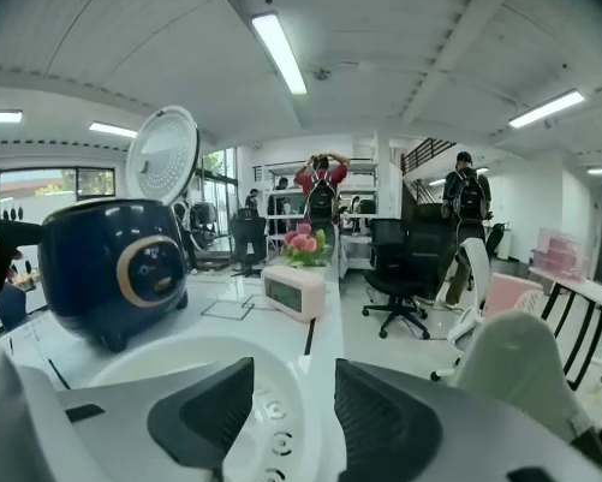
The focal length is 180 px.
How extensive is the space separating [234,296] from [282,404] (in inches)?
11.86

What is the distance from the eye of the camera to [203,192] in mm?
4972

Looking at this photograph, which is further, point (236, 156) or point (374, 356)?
point (236, 156)

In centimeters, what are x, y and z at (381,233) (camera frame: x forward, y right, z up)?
(223.7, 102.8, 10.9)

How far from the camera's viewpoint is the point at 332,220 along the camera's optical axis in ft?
6.694

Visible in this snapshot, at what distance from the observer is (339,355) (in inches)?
8.30

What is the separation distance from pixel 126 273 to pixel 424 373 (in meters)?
1.556

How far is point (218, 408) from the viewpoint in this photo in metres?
0.053

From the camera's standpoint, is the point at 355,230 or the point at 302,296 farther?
the point at 355,230

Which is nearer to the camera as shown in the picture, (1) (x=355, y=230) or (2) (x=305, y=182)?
(2) (x=305, y=182)

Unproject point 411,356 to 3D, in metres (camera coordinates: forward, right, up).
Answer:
(1.083, 0.856, -0.843)

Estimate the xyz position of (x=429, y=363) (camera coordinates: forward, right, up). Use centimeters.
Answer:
(97.6, 95.6, -85.2)

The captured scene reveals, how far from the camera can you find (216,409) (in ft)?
0.172

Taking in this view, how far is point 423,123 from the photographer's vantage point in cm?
287.8

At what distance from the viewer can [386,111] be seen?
2769mm

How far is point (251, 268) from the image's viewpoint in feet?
9.497

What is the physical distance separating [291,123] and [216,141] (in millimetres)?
1651

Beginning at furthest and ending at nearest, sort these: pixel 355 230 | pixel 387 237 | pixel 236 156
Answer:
1. pixel 236 156
2. pixel 355 230
3. pixel 387 237

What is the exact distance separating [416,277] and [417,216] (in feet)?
2.021

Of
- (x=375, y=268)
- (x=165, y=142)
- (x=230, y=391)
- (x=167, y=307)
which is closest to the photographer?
(x=230, y=391)

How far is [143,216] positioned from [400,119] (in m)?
4.128

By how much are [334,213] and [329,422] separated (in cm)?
200.4

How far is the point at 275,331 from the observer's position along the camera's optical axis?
10.58 inches
